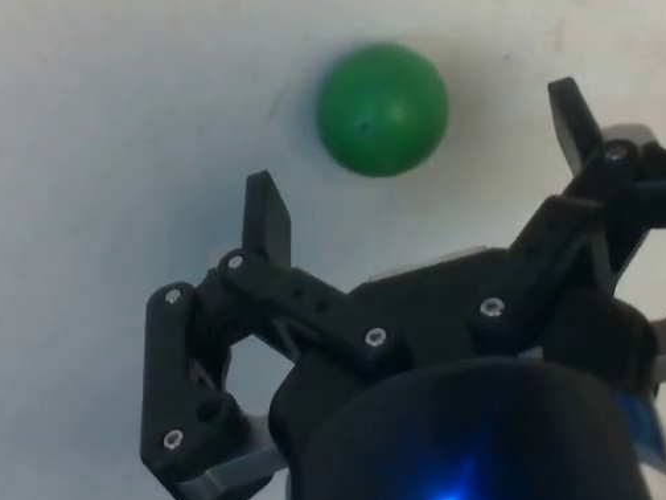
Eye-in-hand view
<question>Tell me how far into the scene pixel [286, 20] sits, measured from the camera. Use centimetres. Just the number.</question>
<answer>26.8</answer>
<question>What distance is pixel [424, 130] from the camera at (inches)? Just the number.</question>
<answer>10.1</answer>
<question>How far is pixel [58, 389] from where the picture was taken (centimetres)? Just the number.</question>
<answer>38.5</answer>
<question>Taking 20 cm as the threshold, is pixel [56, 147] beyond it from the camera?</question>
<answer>yes</answer>
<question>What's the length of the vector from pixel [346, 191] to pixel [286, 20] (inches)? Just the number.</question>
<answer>2.9</answer>
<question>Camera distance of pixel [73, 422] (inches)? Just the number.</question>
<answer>15.8</answer>
